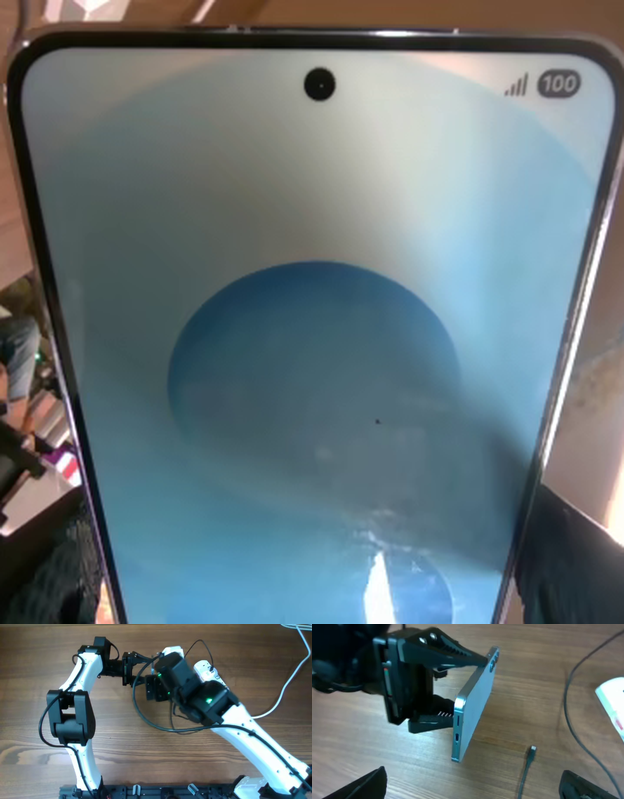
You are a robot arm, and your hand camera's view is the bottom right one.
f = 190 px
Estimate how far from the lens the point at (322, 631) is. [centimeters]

17.7 cm

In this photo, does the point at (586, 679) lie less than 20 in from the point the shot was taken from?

yes

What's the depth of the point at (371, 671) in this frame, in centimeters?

20.8 cm

